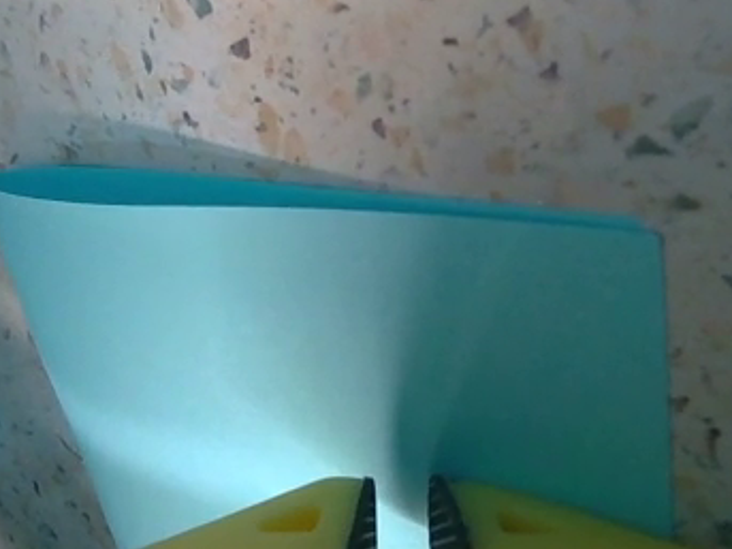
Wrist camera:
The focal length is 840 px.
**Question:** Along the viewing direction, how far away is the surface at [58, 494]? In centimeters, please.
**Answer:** 17.0

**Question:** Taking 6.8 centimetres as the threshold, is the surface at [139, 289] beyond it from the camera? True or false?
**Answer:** true

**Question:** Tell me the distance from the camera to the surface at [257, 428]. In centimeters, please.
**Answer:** 11.0

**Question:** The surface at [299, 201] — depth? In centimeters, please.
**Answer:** 8.8

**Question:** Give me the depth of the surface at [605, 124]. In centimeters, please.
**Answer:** 6.4

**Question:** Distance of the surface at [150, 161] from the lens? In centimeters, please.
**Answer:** 10.4

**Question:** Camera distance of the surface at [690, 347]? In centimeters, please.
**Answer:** 6.7

